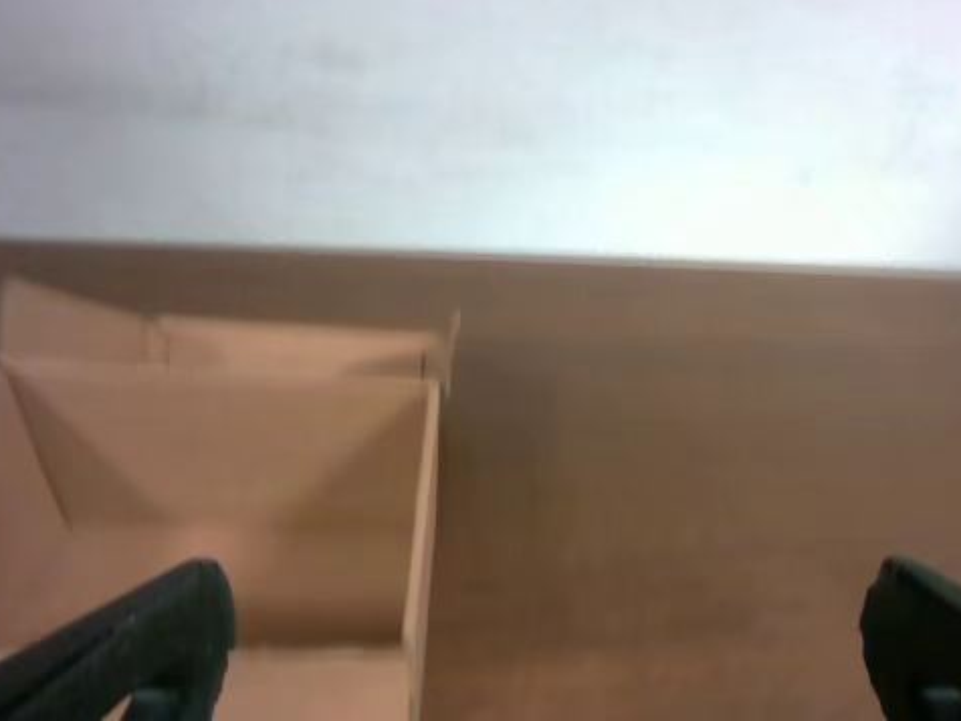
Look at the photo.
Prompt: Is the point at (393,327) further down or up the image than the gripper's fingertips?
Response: Up

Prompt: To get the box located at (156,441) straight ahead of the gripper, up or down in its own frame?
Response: Down

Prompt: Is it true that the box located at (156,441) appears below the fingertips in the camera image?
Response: No

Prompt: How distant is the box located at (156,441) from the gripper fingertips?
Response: Roughly 0.292 m

